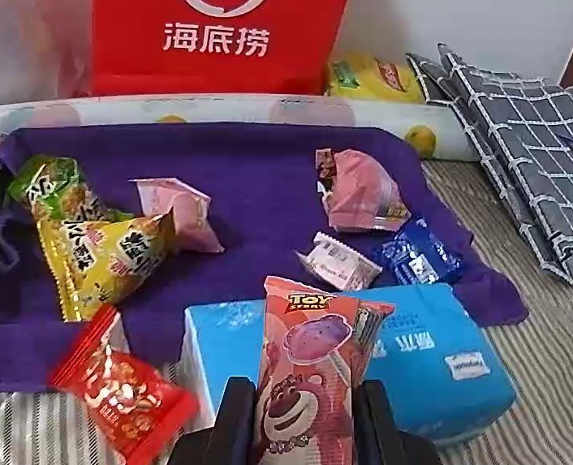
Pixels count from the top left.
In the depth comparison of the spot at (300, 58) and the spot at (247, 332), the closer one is the spot at (247, 332).
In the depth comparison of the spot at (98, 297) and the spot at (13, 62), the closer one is the spot at (98, 297).
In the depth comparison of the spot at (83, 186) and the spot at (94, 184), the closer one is the spot at (83, 186).
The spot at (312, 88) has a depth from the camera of 484 millimeters.
